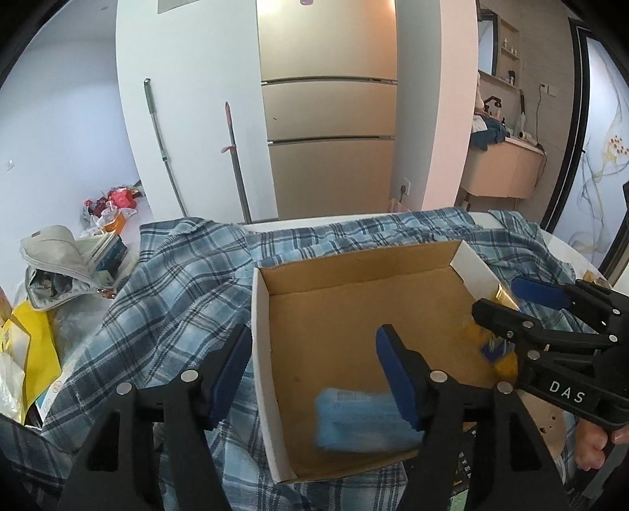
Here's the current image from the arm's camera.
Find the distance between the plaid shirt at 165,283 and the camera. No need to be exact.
approx. 0.23 meters

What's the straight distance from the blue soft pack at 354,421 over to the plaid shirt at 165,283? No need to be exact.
approx. 0.23 meters

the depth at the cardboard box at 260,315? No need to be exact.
approx. 0.19 meters

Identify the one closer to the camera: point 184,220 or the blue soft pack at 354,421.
the blue soft pack at 354,421

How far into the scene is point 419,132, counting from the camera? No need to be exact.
approx. 1.06 meters

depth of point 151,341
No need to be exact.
approx. 0.18 meters

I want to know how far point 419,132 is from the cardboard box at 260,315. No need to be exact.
approx. 1.30 meters

